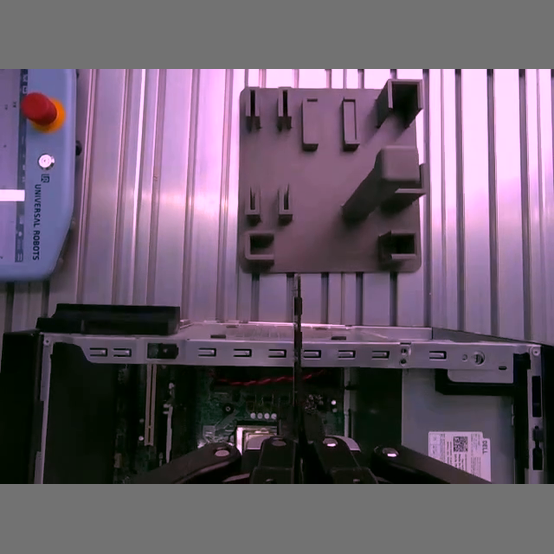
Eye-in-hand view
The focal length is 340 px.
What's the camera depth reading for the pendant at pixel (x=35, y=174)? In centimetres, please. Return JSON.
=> {"estimate_cm": 35.0}
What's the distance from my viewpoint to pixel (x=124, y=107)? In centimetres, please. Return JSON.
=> {"estimate_cm": 40.2}
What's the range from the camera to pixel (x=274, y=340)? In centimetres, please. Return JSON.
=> {"estimate_cm": 22.3}
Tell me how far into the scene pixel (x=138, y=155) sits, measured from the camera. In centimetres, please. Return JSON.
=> {"estimate_cm": 39.6}
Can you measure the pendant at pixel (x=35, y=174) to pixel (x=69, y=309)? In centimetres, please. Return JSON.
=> {"estimate_cm": 19.4}
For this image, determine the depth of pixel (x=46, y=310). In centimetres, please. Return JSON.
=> {"estimate_cm": 38.2}
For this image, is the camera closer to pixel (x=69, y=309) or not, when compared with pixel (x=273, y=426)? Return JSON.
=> {"estimate": true}
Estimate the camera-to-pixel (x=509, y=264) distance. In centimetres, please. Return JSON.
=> {"estimate_cm": 39.6}
